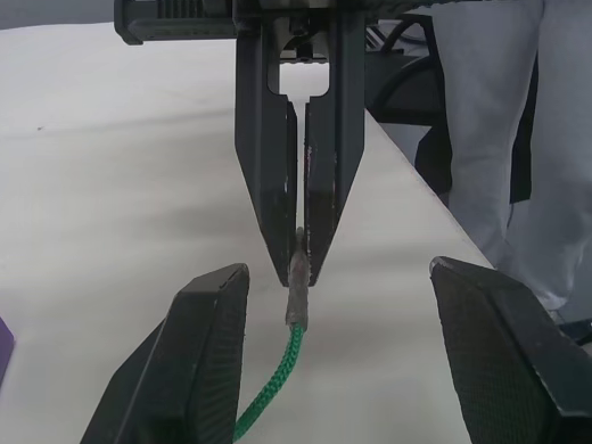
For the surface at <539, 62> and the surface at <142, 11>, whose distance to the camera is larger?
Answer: The surface at <539, 62>
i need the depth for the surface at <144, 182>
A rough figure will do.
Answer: 226 millimetres
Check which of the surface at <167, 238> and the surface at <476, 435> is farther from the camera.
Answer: The surface at <167, 238>
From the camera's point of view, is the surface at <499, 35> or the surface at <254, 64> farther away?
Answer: The surface at <499, 35>
